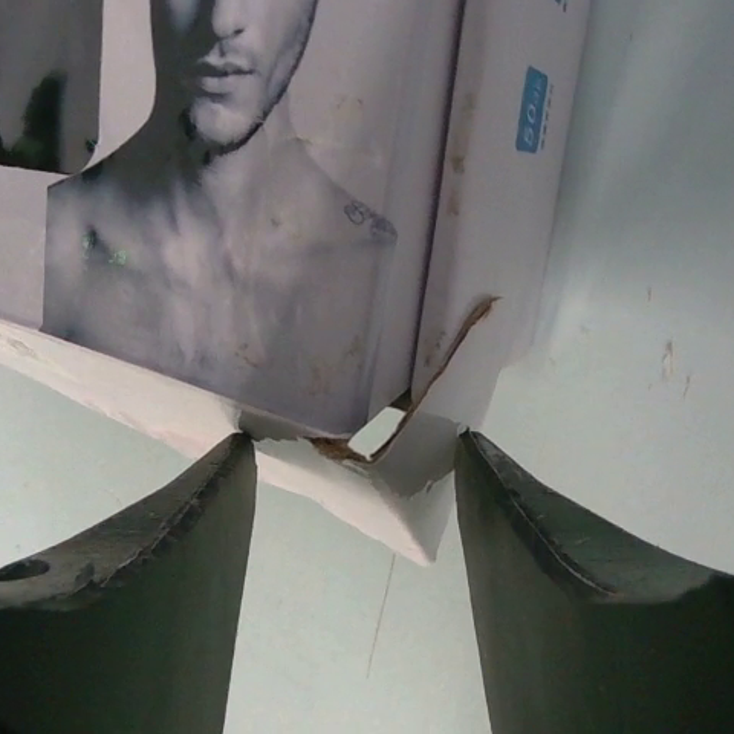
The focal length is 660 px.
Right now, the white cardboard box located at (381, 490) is 1.0 in from the gripper tips.
